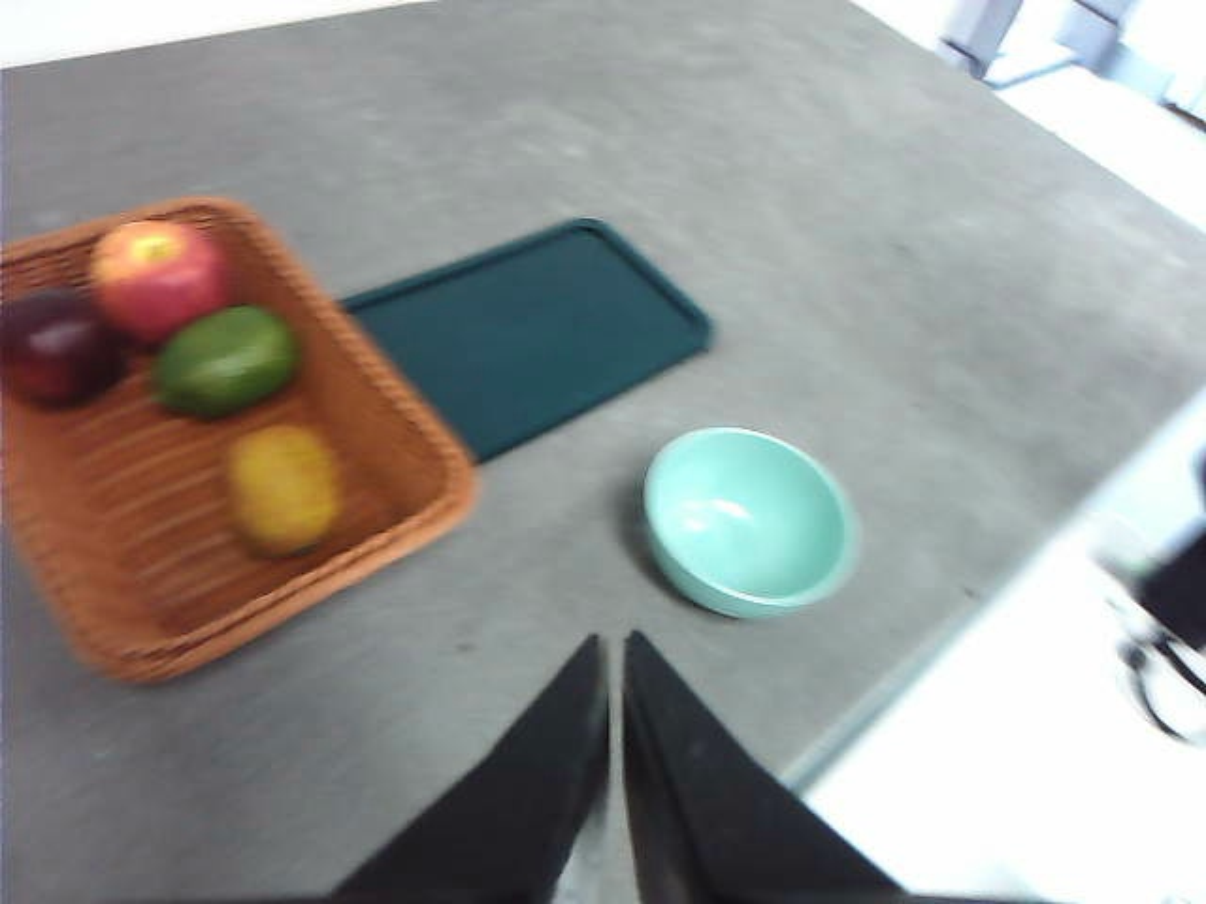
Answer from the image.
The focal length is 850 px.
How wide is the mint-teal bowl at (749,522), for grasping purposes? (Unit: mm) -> Just about 120mm.
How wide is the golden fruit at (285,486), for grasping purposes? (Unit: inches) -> 2.2in
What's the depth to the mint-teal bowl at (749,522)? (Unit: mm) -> Its depth is about 528mm.
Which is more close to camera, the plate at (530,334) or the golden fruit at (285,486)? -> The golden fruit is in front.
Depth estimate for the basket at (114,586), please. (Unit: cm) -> Looks like 41.8cm.
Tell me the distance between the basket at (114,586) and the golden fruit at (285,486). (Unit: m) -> Best guess: 0.092m.
